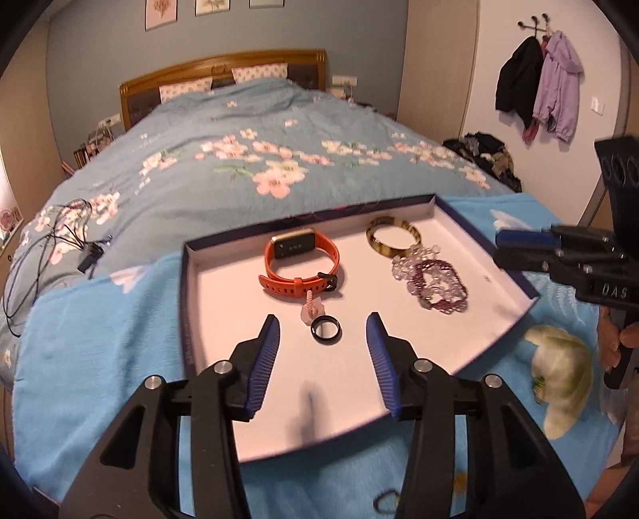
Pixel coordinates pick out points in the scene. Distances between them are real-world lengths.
Between point <444, 67> and point <247, 165>, the distance is 2073 millimeters.
Between point <213, 376> and point <304, 236>, the distance is 165 millimeters.
Between point <343, 337> and point <304, 83>, the distance is 2125 millimeters.
Looking through the camera, point <337, 351> is about 167 millimeters away.
